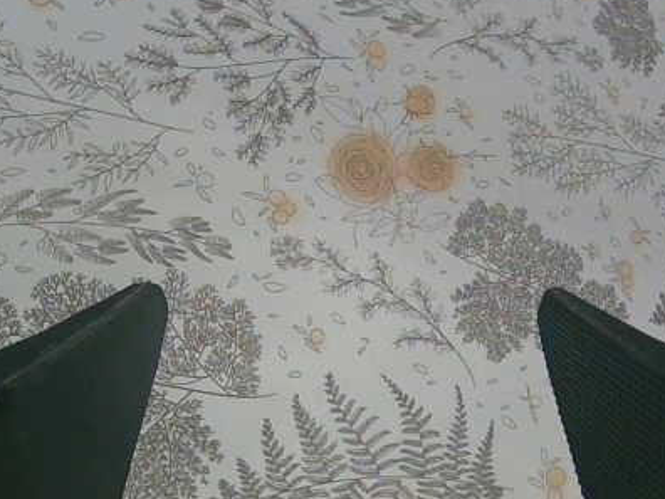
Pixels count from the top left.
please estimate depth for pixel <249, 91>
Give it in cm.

Estimated at 33.9 cm.

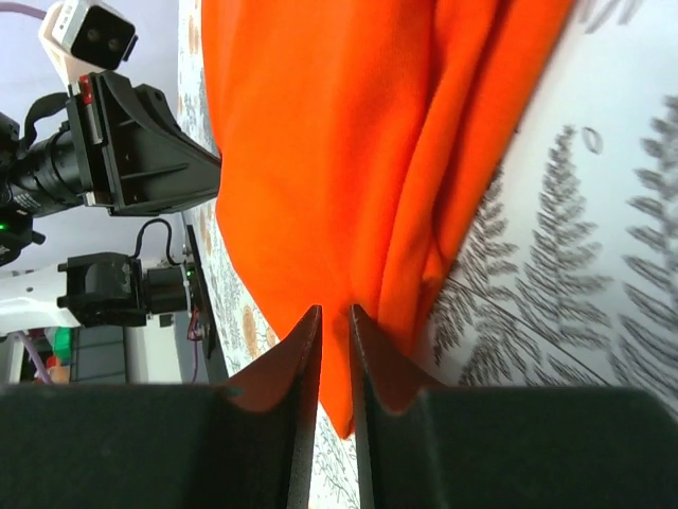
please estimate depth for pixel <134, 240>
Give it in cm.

Estimated at 81.6 cm.

